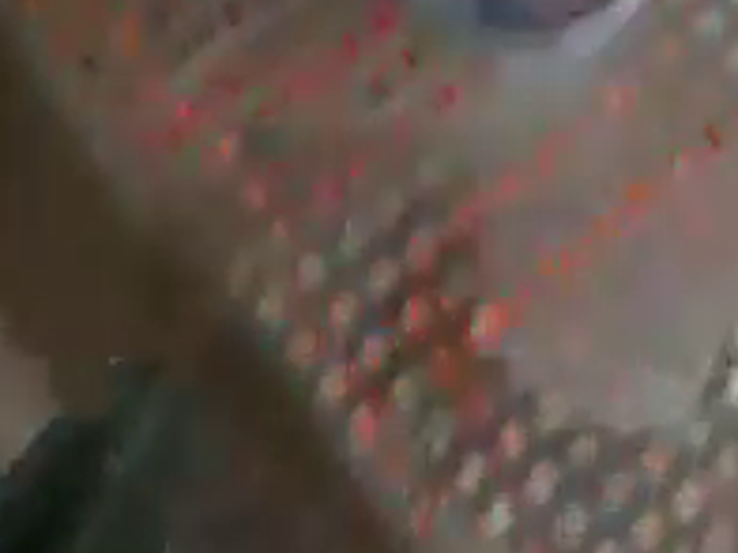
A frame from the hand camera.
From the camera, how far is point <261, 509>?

About 23.4 cm from the camera.

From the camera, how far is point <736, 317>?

About 26.3 cm from the camera.

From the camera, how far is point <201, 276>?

About 27.5 cm from the camera.

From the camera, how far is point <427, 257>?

About 27.4 cm from the camera.

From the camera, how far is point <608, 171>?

About 27.2 cm from the camera.

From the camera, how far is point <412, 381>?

About 27.1 cm from the camera.

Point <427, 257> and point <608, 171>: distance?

They're about 4.4 cm apart.

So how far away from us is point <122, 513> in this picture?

That's 10.5 cm.

